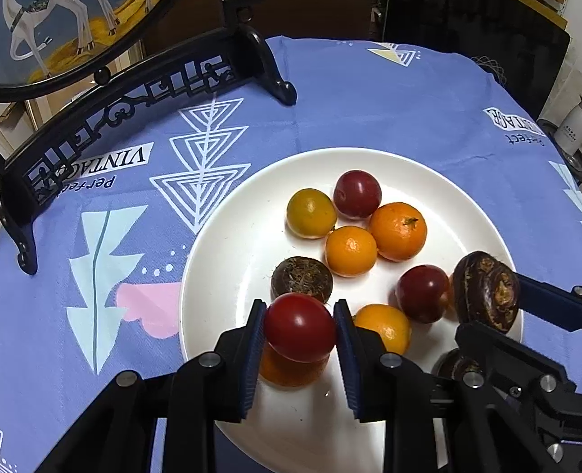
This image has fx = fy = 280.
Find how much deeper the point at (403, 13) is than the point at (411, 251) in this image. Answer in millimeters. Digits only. 483
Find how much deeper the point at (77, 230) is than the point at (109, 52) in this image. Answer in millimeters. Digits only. 46
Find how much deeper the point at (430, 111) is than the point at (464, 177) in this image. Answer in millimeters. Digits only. 52
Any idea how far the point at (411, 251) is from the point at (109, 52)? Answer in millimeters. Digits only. 330
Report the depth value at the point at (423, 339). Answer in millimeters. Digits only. 177
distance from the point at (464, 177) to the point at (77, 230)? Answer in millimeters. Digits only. 417
